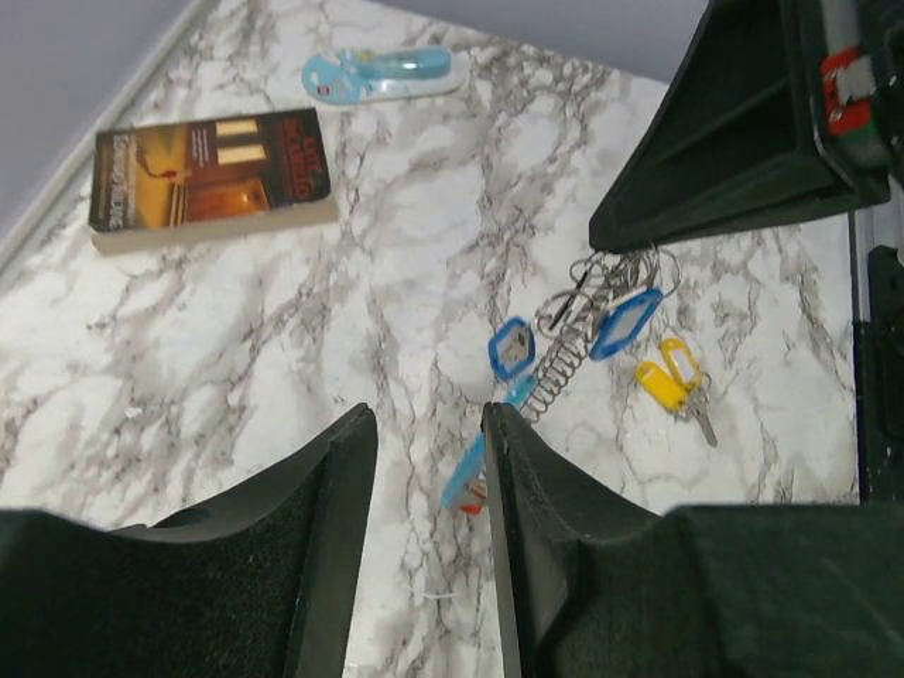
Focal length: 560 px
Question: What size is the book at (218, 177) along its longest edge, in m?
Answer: approx. 0.197 meters

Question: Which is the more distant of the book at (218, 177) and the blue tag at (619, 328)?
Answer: the book

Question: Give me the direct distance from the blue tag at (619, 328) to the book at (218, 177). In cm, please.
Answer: approx. 41.1 centimeters

